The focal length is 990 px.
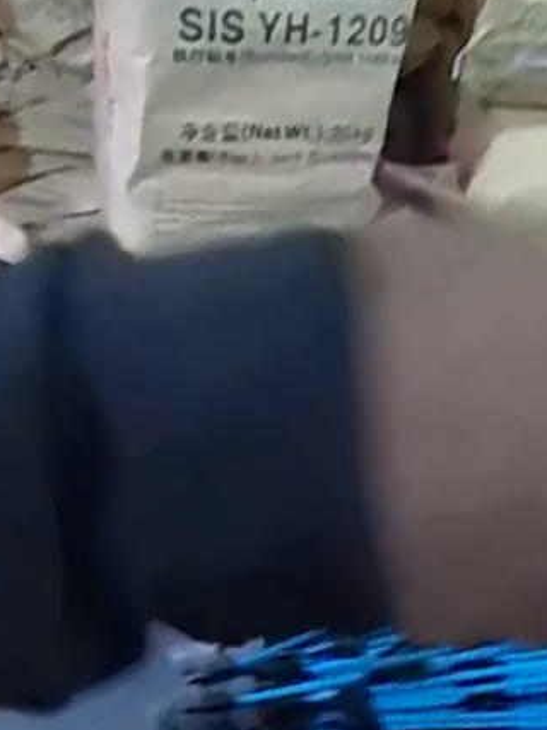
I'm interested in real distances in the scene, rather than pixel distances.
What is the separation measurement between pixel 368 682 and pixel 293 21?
3.585 ft

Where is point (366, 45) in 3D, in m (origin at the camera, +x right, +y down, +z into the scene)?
(0.119, -0.400, 1.304)

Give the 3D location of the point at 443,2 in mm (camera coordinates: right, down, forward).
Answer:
(289, -605, 1742)

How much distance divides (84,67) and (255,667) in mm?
1531

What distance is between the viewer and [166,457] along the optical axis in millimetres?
196

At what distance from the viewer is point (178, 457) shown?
197mm

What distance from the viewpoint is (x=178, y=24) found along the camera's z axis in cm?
122.3

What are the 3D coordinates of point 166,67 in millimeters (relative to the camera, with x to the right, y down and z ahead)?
(-132, -366, 1288)

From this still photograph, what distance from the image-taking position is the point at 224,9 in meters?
1.215

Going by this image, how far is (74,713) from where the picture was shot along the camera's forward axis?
130.0cm

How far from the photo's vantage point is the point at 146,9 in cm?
121.9

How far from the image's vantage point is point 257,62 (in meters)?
1.277

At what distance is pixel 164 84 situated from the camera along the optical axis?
4.258 feet

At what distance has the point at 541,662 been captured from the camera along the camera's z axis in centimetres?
28.0
